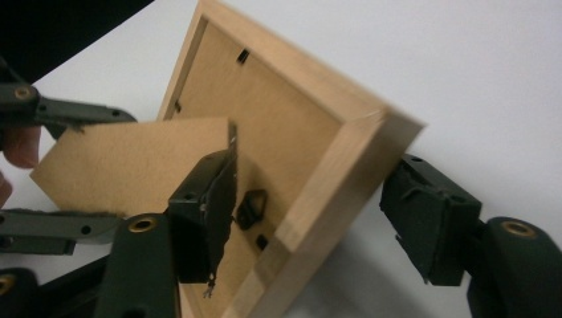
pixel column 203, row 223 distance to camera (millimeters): 64
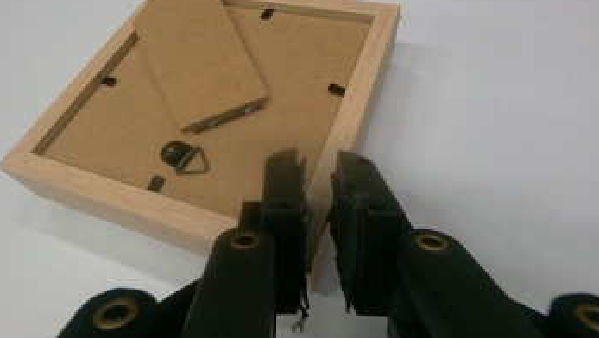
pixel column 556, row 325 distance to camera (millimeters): 57
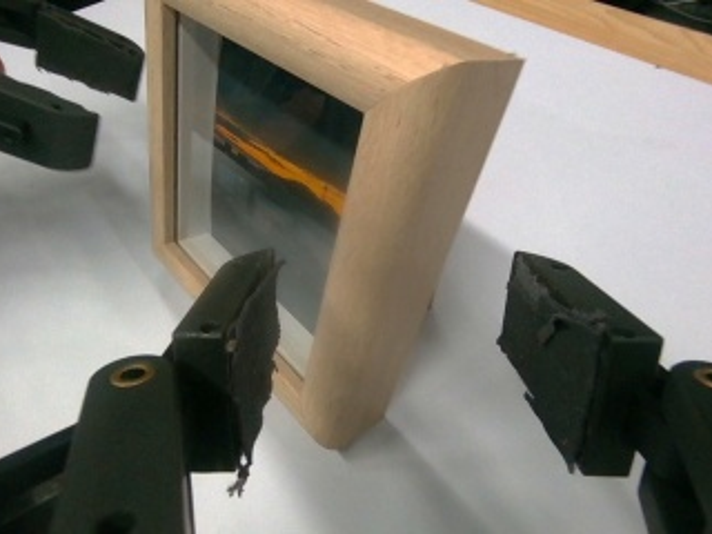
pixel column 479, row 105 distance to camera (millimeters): 101
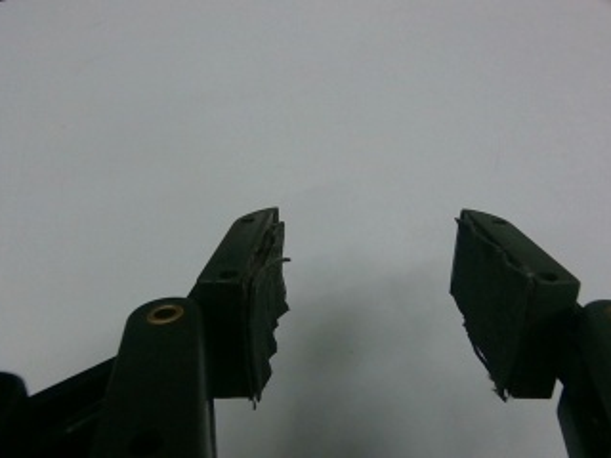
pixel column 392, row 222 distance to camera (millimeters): 180
